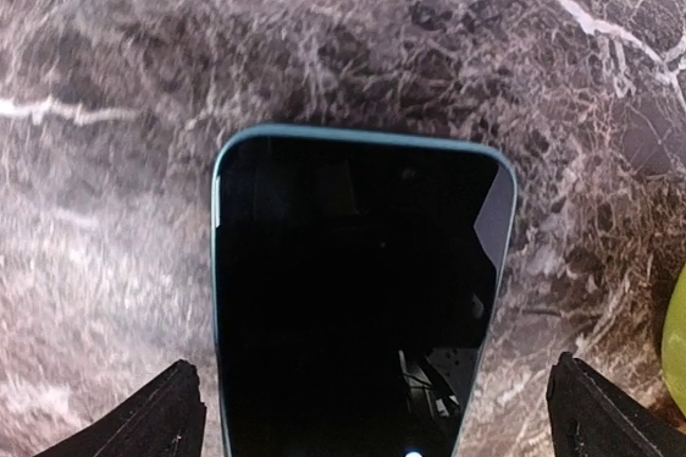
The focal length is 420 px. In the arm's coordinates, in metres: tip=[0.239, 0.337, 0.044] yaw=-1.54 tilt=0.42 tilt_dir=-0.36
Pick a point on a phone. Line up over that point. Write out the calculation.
Phone: pixel (363, 299)
Spot straight below the gripper: (365, 353)
Error right in the image ~ 0.000 m
Error up in the image ~ 0.017 m
Image right, in the arm's axes = (cos(yaw), sin(yaw)) = (cos(-1.54), sin(-1.54)) = (0.031, -1.000)
Image up, in the arm's axes = (-sin(yaw), cos(yaw)) = (1.000, 0.031)
Move = error right * image right + error up * image up = 0.000 * (0.031, -1.000) + 0.017 * (1.000, 0.031) = (0.017, 0.001) m
Goal = tip + move = (0.239, 0.337) + (0.017, 0.001) = (0.256, 0.338) m
Length of the move = sqrt(0.017**2 + 0.001**2) = 0.017 m
Lined up to begin with (within 0.02 m)? 0.017 < 0.02, so yes
